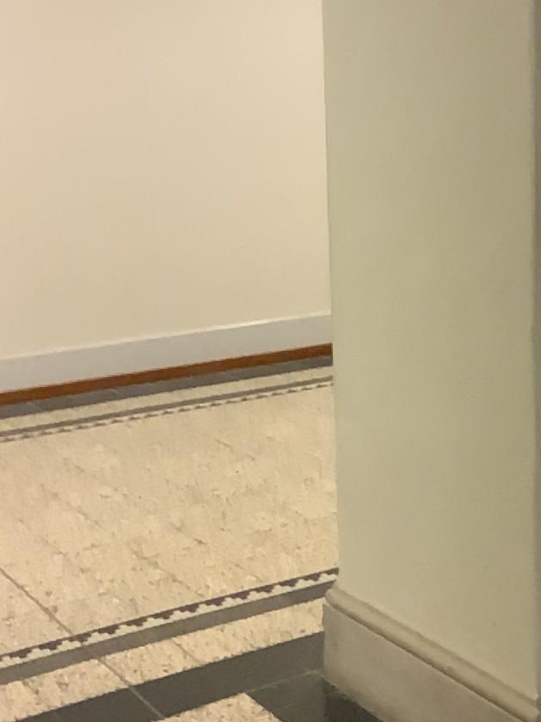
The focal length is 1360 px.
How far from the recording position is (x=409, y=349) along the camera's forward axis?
301 centimetres

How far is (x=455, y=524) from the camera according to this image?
9.67ft

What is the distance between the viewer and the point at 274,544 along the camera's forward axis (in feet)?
14.2

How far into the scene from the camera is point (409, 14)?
2.83 m

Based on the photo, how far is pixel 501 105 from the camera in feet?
8.53

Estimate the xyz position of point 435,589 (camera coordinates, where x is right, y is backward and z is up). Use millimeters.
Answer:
(371, -3053, -509)

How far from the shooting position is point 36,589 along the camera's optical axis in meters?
4.11

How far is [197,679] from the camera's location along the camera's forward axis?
11.4 feet

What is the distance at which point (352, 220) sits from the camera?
10.1 feet

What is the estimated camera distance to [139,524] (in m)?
4.55
